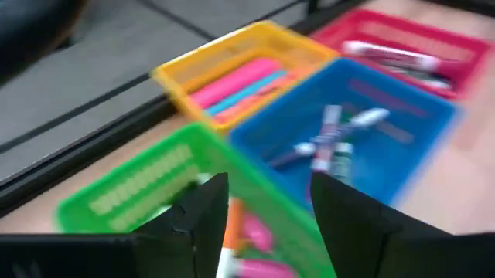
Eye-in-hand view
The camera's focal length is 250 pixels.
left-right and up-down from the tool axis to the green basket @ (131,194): 3.8 in to the left, 1.8 in down
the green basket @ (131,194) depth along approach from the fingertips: 2.5 in
